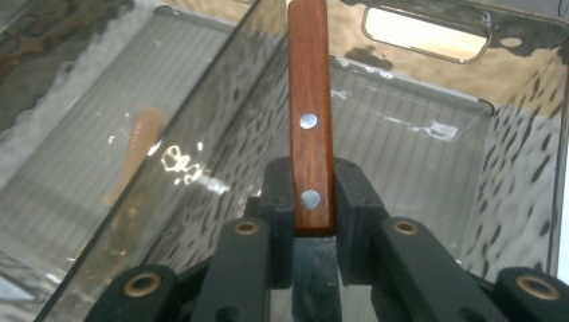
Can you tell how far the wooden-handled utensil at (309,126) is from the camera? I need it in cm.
9.7 cm
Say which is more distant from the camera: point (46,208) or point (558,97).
point (46,208)
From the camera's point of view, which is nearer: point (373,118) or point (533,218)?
point (533,218)
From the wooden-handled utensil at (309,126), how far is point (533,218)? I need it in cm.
12.0 cm
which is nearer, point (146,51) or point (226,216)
point (226,216)
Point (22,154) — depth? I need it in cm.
23.1 cm
